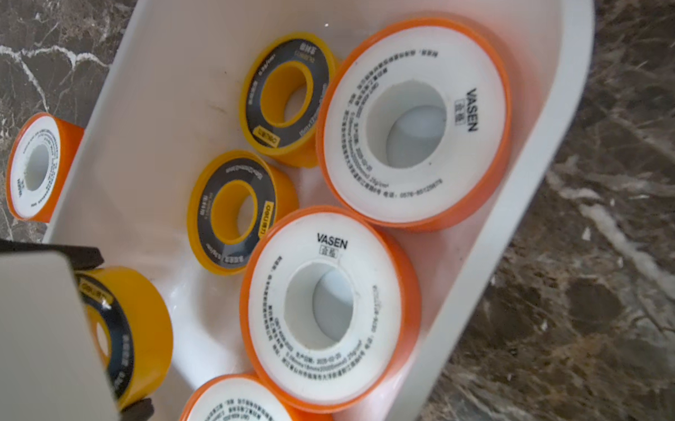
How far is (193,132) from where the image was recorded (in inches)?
7.55

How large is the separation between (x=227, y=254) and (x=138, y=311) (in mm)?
46

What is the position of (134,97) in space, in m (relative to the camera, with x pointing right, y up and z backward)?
(-0.086, 0.044, -0.166)

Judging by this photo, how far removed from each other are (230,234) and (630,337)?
164 mm

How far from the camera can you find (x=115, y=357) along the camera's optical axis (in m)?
0.135

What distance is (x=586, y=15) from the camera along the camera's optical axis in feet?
0.259

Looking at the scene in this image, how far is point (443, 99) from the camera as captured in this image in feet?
0.434

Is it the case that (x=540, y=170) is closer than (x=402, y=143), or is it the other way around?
(x=540, y=170)

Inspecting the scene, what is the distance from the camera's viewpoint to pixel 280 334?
148 millimetres

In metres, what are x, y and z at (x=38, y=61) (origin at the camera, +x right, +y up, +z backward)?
(-0.260, 0.120, -0.344)

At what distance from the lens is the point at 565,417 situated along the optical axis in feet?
0.394

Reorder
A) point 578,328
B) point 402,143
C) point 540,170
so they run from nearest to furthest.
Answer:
point 540,170 < point 578,328 < point 402,143

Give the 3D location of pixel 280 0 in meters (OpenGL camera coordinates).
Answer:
(-0.026, 0.089, -0.178)

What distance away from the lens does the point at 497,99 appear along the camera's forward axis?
123 millimetres

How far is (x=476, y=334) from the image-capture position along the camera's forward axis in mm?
138

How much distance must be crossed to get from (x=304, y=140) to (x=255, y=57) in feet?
0.184

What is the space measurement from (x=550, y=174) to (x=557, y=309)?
0.045 m

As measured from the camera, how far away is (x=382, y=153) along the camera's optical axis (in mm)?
147

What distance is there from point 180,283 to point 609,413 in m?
0.202

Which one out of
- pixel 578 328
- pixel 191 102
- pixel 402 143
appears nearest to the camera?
pixel 578 328

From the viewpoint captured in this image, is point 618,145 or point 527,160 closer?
point 527,160

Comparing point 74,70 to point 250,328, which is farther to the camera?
point 74,70

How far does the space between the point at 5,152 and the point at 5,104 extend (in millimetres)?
47
